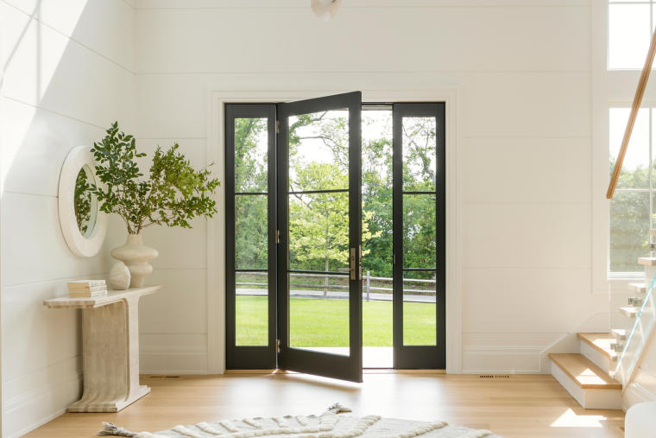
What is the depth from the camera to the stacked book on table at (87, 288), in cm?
530.9
